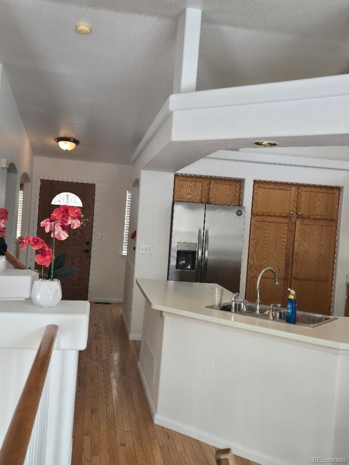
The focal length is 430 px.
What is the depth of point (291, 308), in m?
2.881
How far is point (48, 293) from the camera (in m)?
1.998
